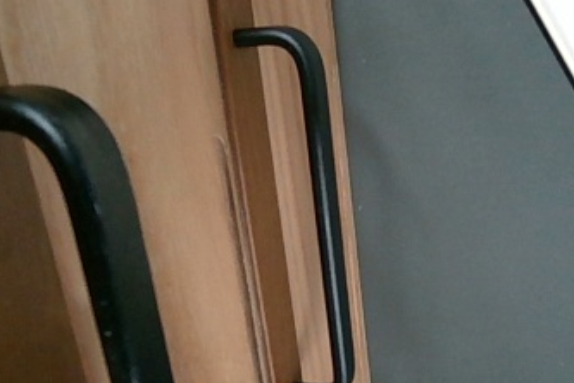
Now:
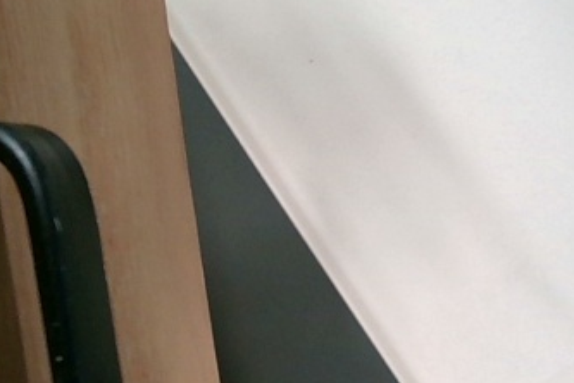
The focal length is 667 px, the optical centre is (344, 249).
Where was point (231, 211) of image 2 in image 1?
[481, 48]
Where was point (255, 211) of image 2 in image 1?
[513, 49]
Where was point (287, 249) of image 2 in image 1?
[546, 95]
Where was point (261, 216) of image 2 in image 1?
[518, 56]
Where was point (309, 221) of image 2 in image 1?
out of view
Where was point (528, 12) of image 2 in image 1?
out of view
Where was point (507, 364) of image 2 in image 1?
out of view
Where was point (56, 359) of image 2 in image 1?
on the gripper
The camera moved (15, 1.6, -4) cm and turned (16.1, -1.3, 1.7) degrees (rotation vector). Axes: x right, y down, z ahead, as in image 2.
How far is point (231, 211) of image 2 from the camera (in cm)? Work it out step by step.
Match in image 1: (481, 48)
Lens distortion: small
Without the rotation = (481, 48) rotated by (-16.1, 1.3, -1.7) degrees = (488, 237)
Parallax in x = 488 − 231 = 257 px
Pixels from centre = 488 − 344 = 144 px
Depth = (focal length × move right − pixels from centre × move ahead) ÷ parallax = (667 × 15 − 144 × (-4)) ÷ 257 = (10005 − (-576)) ÷ 257 = 10581 ÷ 257 = 41.2 cm
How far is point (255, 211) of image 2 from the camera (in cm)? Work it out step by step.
Match in image 1: (513, 49)
Lens distortion: small
Without the rotation = (513, 49) rotated by (-16.1, 1.3, -1.7) degrees = (519, 237)
Parallax in x = 519 − 255 = 264 px
Pixels from centre = 519 − 344 = 175 px
Depth = (focal length × move right − pixels from centre × move ahead) ÷ parallax = (667 × 15 − 175 × (-4)) ÷ 264 = (10005 − (-700)) ÷ 264 = 10705 ÷ 264 = 40.5 cm
